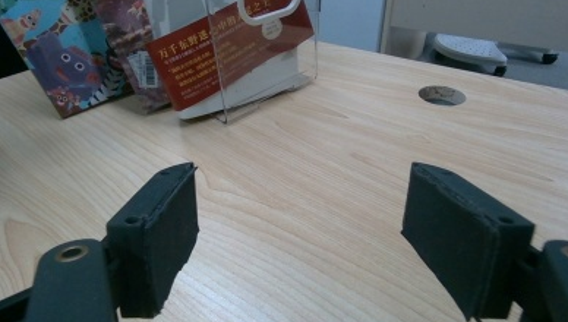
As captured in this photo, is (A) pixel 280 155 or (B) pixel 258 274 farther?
(A) pixel 280 155

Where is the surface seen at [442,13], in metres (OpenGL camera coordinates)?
(0.645, 0.598, -1.305)

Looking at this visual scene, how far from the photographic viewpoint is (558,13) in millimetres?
1090

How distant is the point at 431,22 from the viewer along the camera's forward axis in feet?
4.435

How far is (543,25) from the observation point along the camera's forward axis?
112.9cm

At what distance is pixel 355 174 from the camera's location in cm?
26.9

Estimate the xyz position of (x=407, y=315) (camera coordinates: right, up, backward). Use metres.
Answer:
(0.068, -0.085, -0.176)

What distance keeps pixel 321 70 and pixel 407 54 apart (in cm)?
153.6

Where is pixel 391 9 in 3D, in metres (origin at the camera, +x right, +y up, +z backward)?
(0.477, 0.673, -1.422)

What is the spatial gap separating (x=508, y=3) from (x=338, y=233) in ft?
4.438

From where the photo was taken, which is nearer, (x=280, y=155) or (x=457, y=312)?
(x=457, y=312)

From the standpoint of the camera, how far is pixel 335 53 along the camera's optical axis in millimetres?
487

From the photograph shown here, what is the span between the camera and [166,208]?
74 millimetres

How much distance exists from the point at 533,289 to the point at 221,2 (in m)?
0.299

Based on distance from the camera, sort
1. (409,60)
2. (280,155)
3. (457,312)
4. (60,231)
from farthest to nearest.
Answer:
1. (409,60)
2. (280,155)
3. (60,231)
4. (457,312)

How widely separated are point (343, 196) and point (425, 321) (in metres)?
0.101

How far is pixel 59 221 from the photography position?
0.242 m

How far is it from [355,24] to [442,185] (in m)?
1.622

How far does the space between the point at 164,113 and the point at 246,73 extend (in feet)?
0.357

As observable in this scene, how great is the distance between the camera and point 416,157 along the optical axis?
283 mm

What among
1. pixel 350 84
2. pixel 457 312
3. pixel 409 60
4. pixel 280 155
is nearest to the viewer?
pixel 457 312

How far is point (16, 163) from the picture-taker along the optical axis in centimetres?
30.6

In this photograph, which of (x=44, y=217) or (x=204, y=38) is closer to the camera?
(x=44, y=217)
